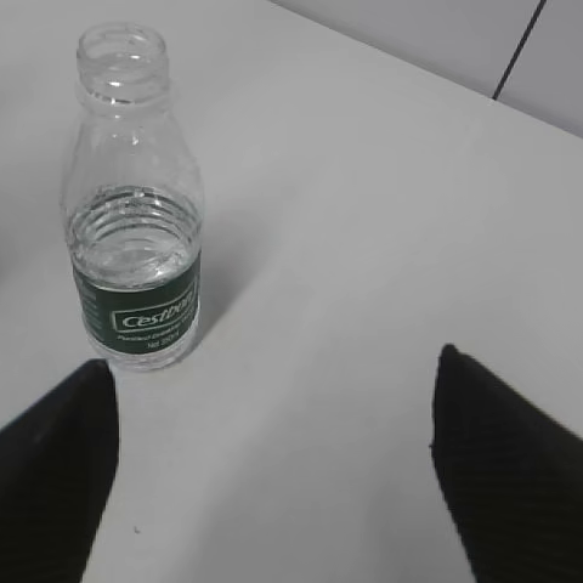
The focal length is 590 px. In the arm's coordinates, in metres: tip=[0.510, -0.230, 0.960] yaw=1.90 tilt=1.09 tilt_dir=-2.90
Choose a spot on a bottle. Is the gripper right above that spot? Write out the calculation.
Bottle: at (135, 243)
Going straight down, the gripper lands at: (208, 575)
Gap right in the image ~ -0.042 m
Gap up in the image ~ 0.101 m
Image right, in the arm's axes = (cos(yaw), sin(yaw)) = (cos(1.90), sin(1.90)) = (-0.323, 0.946)
Image up, in the arm's axes = (-sin(yaw), cos(yaw)) = (-0.946, -0.323)
Move = gap right * image right + gap up * image up = -0.042 * (-0.323, 0.946) + 0.101 * (-0.946, -0.323) = (-0.082, -0.072) m
New position = tip + move = (0.510, -0.230) + (-0.082, -0.072) = (0.428, -0.302) m
Length of the move = sqrt((-0.082)**2 + (-0.072)**2) = 0.109 m
Lined up (within 0.02 m)? 0.109 >= 0.02, so no
